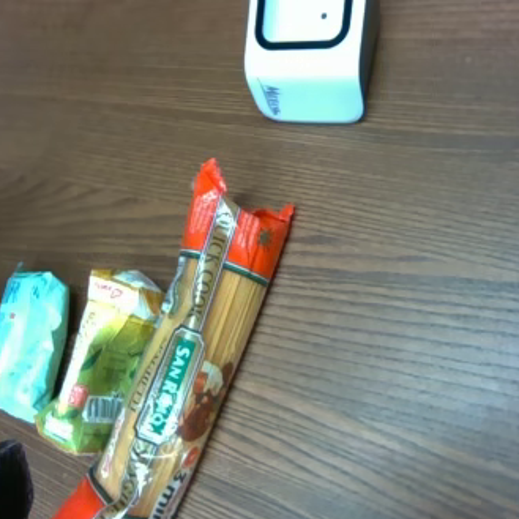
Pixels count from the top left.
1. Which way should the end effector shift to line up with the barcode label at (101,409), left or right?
left
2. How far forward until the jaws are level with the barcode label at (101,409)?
about 22.8 cm
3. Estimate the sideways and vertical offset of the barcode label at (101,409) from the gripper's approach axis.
left: 12.8 cm, down: 16.9 cm
